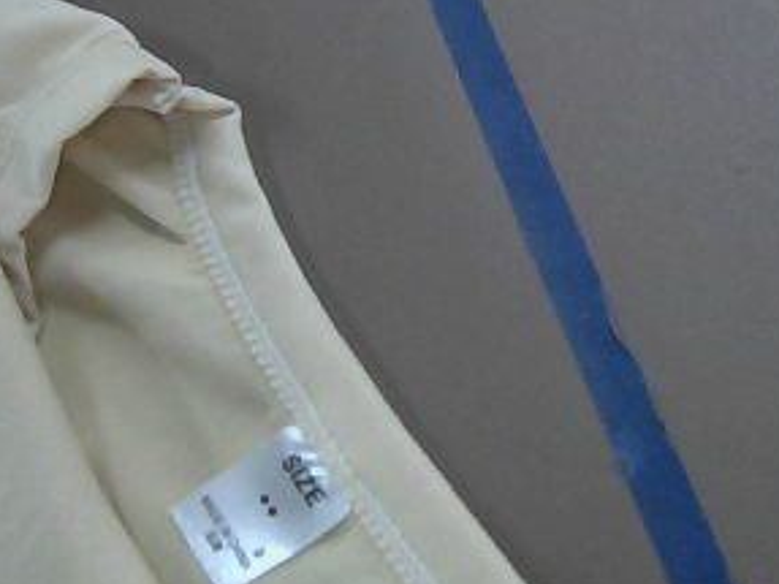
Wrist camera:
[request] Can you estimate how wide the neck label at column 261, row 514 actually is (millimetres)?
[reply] Something like 27 mm.
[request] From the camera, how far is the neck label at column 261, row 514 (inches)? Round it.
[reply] 9 in or so.
